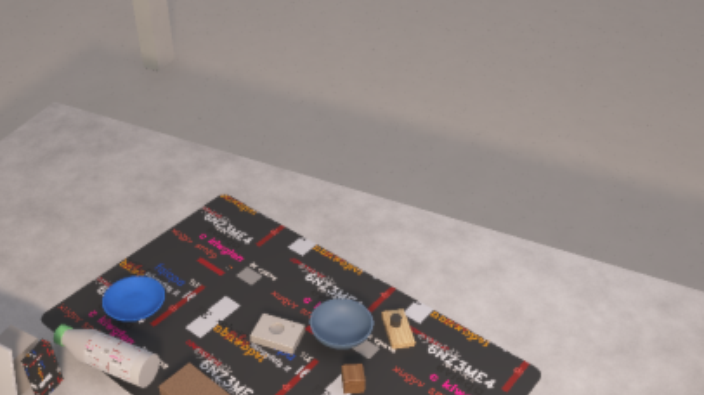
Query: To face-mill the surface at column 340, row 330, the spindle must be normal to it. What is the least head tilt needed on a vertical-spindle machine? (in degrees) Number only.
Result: 0
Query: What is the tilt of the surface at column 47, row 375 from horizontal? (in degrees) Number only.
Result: 90
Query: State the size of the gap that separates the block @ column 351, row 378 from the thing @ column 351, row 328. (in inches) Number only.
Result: 1.4
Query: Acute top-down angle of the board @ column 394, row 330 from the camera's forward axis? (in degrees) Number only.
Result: 13
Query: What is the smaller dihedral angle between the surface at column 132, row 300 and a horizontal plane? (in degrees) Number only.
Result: 2
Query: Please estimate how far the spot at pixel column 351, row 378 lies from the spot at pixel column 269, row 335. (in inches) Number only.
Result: 5.9
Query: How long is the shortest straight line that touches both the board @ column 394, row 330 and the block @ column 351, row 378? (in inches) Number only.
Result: 2.8
